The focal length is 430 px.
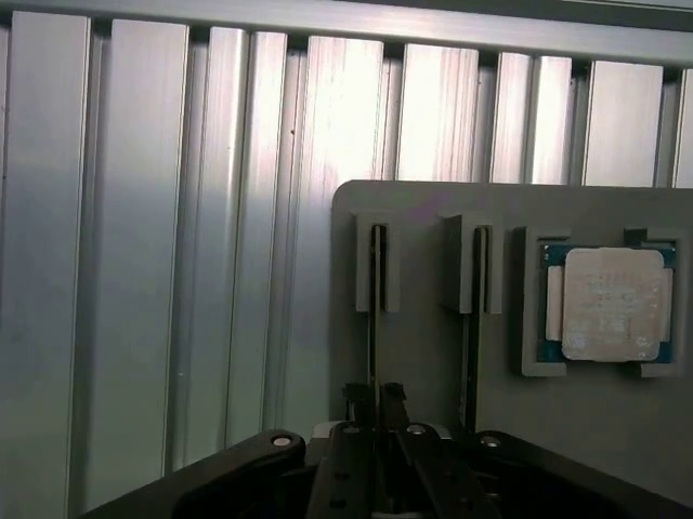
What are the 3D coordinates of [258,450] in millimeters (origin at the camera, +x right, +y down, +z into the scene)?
(-20, 42, 95)

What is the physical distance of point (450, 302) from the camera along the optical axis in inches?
6.38

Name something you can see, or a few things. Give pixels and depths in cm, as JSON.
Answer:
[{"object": "ram", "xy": [375, 303], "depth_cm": 14.9}, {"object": "processor", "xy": [611, 303], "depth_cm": 16.1}, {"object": "ribbed aluminium table", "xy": [162, 271], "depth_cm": 17.4}, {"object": "grey holder", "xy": [421, 357], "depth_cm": 17.3}]

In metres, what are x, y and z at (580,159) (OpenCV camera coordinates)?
(0.100, -0.045, 0.179)

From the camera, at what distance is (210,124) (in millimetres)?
173

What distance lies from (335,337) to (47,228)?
126 mm

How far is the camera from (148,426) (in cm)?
17.5

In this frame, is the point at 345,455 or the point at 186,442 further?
the point at 186,442

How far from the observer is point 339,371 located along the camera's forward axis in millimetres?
173

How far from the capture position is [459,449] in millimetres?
100

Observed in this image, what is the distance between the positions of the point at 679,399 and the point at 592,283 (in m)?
0.069

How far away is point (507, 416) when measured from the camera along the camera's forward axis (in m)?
0.174

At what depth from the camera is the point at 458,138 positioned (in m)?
0.177

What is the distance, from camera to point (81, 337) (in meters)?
0.173

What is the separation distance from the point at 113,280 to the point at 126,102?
0.073m

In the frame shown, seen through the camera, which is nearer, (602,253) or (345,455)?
(345,455)

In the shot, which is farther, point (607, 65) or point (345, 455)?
point (607, 65)

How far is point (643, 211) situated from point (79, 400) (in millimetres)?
246
